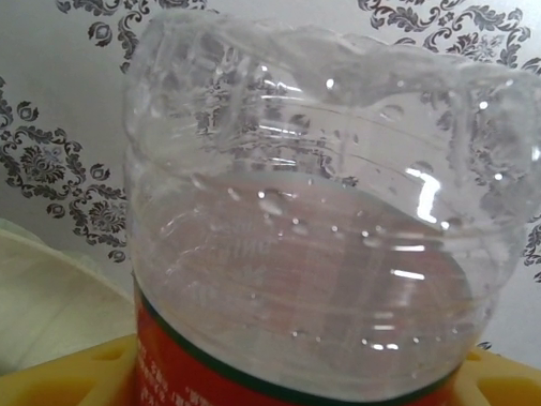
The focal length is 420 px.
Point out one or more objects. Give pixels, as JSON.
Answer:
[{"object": "clear plastic bottle", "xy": [318, 232]}]

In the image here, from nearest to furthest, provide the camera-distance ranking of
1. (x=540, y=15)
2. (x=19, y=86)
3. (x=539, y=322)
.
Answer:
(x=540, y=15)
(x=19, y=86)
(x=539, y=322)

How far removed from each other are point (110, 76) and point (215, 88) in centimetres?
6.6

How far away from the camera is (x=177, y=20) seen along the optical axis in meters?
0.244

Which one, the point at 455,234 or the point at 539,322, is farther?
the point at 539,322

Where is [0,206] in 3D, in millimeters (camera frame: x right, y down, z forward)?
(-208, 2, 327)

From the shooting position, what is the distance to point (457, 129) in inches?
10.80

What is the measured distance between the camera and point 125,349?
0.082 meters

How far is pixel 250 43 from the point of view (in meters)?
0.249

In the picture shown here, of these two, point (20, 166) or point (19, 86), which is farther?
point (20, 166)

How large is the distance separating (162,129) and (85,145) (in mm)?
59

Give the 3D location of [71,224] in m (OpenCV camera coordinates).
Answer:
(-0.158, 0.017, 0.335)

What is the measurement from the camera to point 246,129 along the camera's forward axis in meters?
0.277

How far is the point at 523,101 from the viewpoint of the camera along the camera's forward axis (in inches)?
10.39

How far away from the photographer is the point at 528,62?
0.251 m

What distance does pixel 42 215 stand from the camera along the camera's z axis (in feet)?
1.086

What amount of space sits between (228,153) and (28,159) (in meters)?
0.146

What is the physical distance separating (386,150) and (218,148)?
0.113 metres
